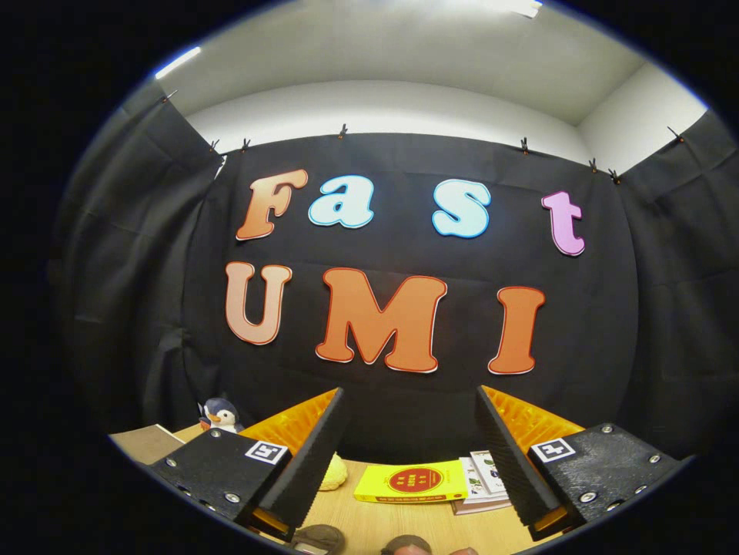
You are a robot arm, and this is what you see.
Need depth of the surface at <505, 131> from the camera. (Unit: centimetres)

Its depth is about 113.0 cm.

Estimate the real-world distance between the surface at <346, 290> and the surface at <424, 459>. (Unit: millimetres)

Roughly 689 mm in a straight line.

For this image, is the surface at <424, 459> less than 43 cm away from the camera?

Nope

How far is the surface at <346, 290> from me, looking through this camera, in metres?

I'd estimate 0.783 m.

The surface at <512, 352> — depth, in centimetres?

The surface at <512, 352> sits about 63.6 cm away.

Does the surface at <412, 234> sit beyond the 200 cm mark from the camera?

Nope

